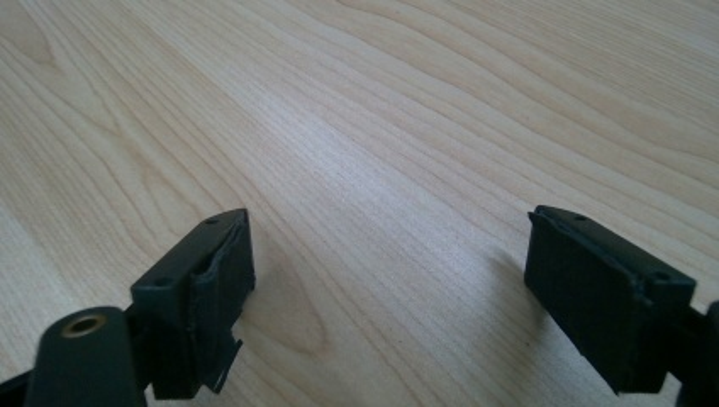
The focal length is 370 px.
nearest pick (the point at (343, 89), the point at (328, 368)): the point at (328, 368)
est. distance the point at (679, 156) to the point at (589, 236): 3 inches
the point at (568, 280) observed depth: 3 inches
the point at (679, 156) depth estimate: 5 inches
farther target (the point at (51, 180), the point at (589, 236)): the point at (51, 180)
